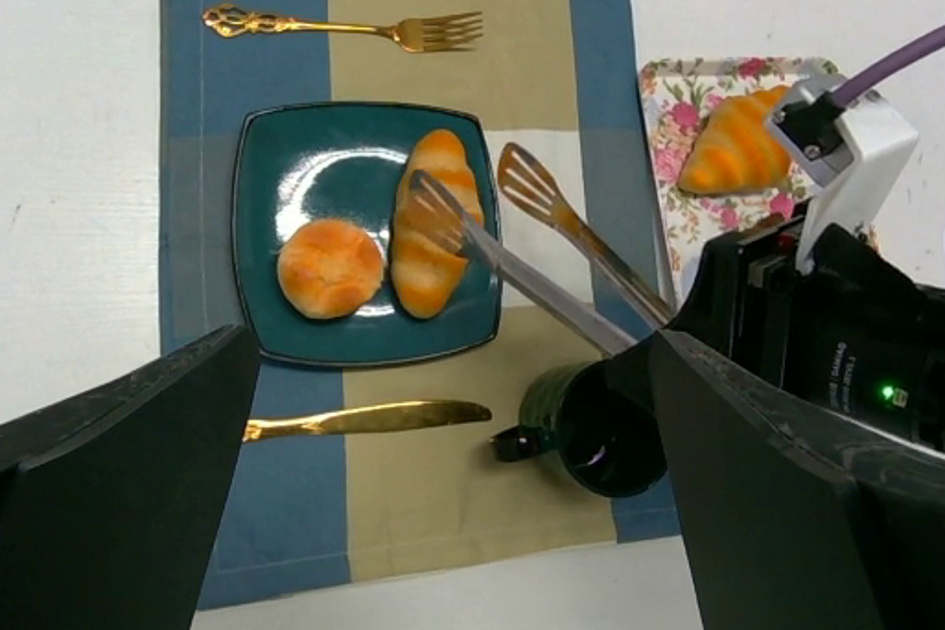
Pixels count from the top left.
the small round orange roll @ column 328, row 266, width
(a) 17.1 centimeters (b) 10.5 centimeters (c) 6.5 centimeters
(c)
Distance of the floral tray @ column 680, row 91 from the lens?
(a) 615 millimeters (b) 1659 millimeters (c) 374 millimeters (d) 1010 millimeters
(a)
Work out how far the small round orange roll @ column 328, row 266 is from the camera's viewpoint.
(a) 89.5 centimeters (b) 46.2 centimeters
(b)
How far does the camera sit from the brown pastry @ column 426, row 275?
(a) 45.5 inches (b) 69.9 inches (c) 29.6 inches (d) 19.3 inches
(d)
